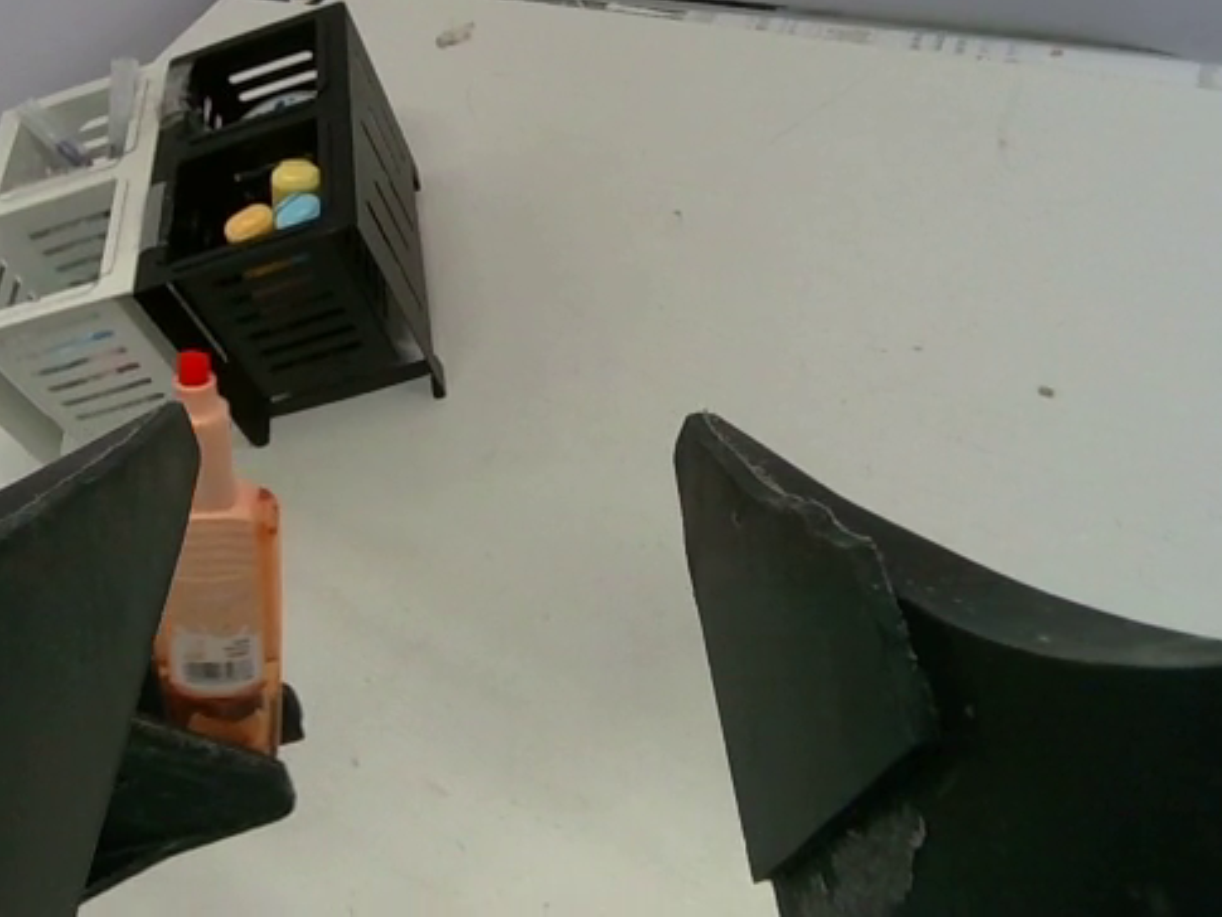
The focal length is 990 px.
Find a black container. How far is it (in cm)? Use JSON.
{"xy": [308, 313], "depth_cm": 47.5}
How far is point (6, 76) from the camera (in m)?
0.785
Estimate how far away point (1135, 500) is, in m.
0.389
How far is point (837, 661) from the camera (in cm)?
8.7
